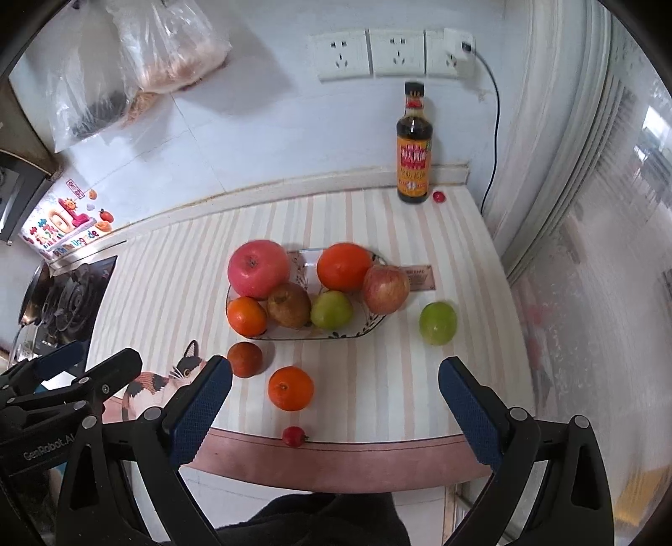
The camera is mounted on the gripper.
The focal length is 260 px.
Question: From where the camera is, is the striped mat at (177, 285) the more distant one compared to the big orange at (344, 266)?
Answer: Yes

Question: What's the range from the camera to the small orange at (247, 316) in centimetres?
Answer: The z-distance from the camera to the small orange at (247, 316) is 35.0 centimeters.

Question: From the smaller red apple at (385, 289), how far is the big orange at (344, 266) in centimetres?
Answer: The estimated distance from the big orange at (344, 266) to the smaller red apple at (385, 289) is 7.2 centimeters.

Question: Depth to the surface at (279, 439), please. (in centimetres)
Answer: The picture puts the surface at (279, 439) at a depth of 32.2 centimeters.

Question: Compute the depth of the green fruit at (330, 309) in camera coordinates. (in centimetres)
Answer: From the viewpoint of this photo, the green fruit at (330, 309) is 35.0 centimeters away.

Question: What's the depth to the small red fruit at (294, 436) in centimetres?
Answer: The small red fruit at (294, 436) has a depth from the camera of 30.1 centimeters.

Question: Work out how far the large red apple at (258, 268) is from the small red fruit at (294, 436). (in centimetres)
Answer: The large red apple at (258, 268) and the small red fruit at (294, 436) are 24.2 centimeters apart.

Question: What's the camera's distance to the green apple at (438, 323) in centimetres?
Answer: The distance from the camera to the green apple at (438, 323) comes out to 32.4 centimeters.

